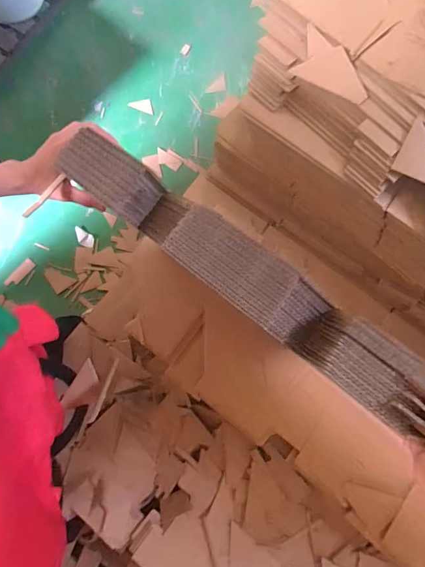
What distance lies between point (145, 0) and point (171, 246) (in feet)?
6.176

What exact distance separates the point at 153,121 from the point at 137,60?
29.0 cm

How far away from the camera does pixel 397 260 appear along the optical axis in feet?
2.340

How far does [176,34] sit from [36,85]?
745mm

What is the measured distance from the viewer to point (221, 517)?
0.842m

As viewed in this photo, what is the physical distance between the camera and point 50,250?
1475 millimetres

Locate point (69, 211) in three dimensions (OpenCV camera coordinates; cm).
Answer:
(-57.8, -29.9, 149.5)

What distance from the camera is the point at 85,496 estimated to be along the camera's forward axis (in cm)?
85.3

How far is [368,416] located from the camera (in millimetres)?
744

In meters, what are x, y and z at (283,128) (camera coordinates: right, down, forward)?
(0.124, -0.275, 0.647)

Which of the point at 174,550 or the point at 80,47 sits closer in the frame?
the point at 174,550

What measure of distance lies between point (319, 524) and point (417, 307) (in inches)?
18.97

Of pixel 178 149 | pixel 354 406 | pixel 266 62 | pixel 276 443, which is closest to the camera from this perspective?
pixel 266 62

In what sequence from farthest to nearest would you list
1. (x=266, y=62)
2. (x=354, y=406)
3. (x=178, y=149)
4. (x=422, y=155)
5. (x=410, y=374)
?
(x=178, y=149) > (x=354, y=406) > (x=266, y=62) > (x=422, y=155) > (x=410, y=374)

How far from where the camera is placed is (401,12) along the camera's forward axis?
2.009 feet

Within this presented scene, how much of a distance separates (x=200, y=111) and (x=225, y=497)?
1418mm

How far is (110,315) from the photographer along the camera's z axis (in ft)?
2.816

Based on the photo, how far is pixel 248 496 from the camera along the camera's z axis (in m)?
0.839

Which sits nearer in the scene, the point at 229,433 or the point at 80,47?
the point at 229,433

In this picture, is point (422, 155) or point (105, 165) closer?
point (105, 165)

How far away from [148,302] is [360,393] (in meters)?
0.473

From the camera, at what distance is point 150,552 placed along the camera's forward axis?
85.1 centimetres

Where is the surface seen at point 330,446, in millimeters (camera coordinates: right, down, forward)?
(218, 296, 753)
